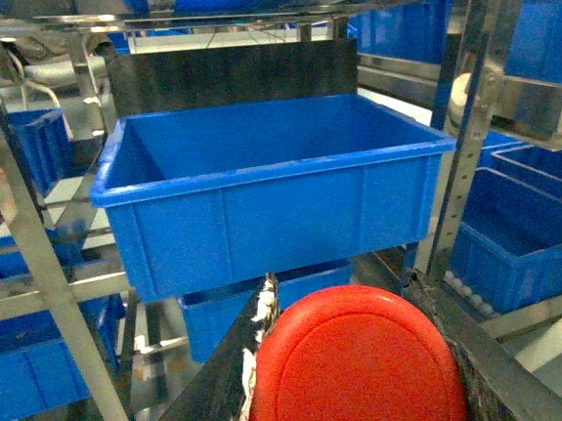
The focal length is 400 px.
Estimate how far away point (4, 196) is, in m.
0.468
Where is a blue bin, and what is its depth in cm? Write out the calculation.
Pixel: (219, 196)
Edges: (107, 215), (453, 146)
Span in the image = √((453 - 107)² + (215 - 146)²) = 353 px
True span ≈ 44.4 cm
Distance from the camera = focal length × true span / span in the image = 400 × 44.4 / 353 = 50.3 cm
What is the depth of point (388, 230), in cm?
58.9
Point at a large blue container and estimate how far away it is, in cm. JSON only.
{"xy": [543, 259], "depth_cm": 87.7}
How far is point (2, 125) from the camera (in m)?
0.445
